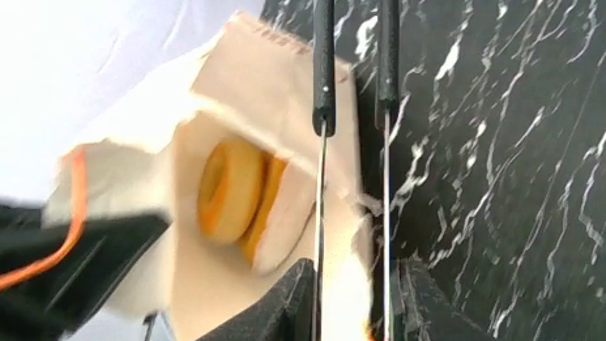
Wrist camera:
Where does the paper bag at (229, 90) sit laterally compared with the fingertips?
2.8 inches to the left
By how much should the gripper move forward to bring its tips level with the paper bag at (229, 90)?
6.1 inches
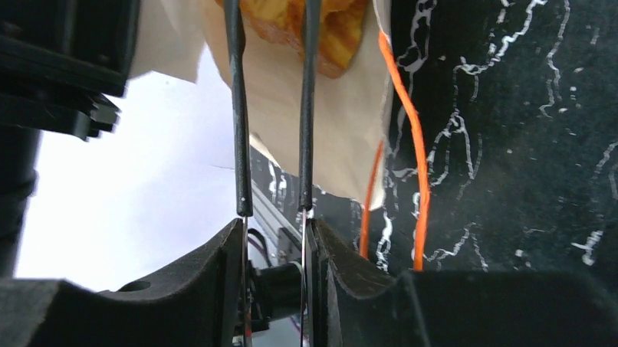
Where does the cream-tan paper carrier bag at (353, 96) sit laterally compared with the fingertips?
2.3 inches to the right
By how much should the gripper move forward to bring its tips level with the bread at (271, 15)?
4.9 inches
